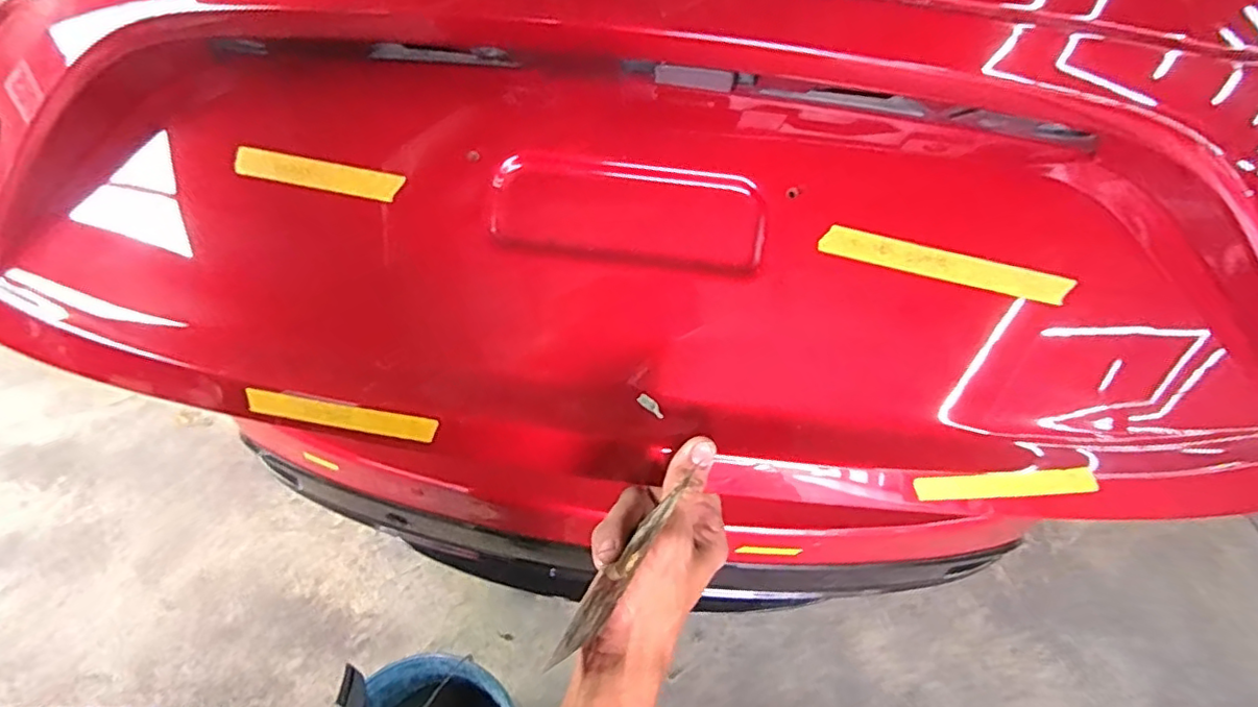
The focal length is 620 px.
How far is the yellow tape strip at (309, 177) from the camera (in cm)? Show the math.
Opposite edges: (234, 159), (399, 191)
Real size ≈ 11.3 cm
Apparent size = √((399 − 234)² + (191 − 159)²) = 168 px
Distance = focal length × real size ÷ apparent size = 620 × 11.3 ÷ 168 = 41.7 cm
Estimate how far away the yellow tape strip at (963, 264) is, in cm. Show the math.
Opposite edges: (822, 238), (1068, 293)
Real size ≈ 16.5 cm
Apparent size = √((1068 − 822)² + (293 − 238)²) = 252 px
Distance = focal length × real size ÷ apparent size = 620 × 16.5 ÷ 252 = 40.6 cm
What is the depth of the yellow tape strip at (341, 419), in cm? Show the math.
Opposite edges: (247, 399), (436, 432)
Real size ≈ 13.1 cm
Apparent size = √((436 − 247)² + (432 − 399)²) = 192 px
Distance = focal length × real size ÷ apparent size = 620 × 13.1 ÷ 192 = 42.3 cm
